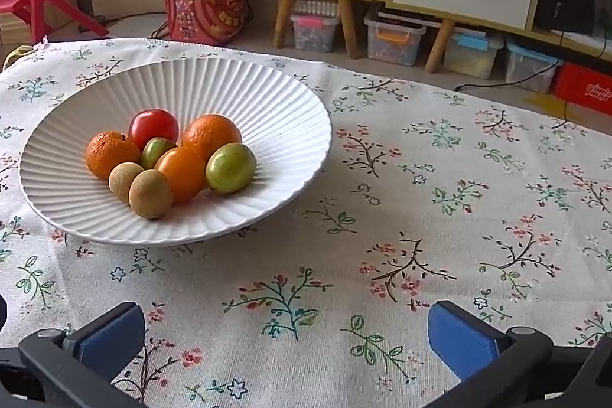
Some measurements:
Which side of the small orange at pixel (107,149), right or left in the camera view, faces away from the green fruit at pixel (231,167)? left
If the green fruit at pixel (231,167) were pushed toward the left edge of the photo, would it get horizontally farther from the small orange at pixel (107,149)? no
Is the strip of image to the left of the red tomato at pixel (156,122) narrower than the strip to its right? yes
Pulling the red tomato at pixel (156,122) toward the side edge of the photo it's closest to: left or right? left
